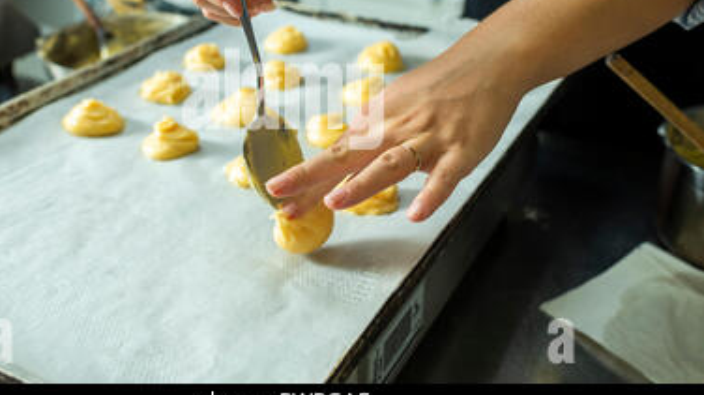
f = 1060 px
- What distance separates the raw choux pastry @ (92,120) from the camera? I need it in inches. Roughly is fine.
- I'd say 30 in.
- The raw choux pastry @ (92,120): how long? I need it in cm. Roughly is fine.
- Maybe 4 cm.
